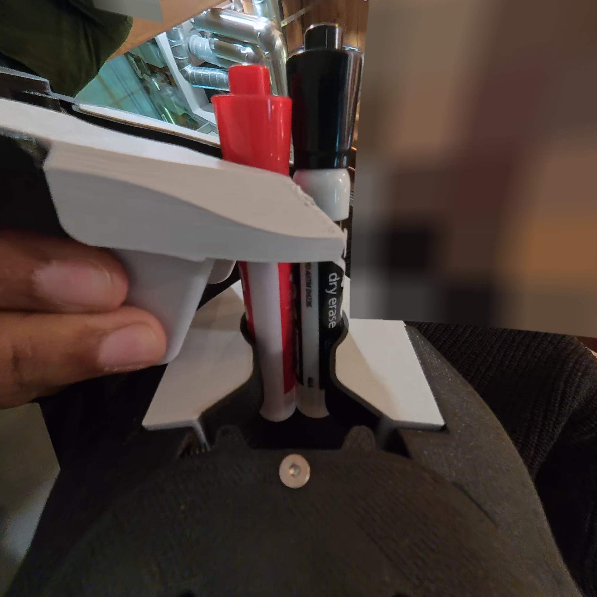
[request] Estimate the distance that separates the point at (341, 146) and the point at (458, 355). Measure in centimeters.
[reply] approx 22.6 cm
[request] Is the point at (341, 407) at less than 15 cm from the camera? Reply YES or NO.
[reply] YES
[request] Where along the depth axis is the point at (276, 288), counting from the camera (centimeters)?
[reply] Looks like 8.1 cm.
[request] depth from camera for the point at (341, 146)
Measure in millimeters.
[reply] Approximately 63 mm.
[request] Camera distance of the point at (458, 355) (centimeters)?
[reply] Approximately 22.6 cm.
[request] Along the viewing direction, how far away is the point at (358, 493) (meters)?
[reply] Looks like 0.047 m.
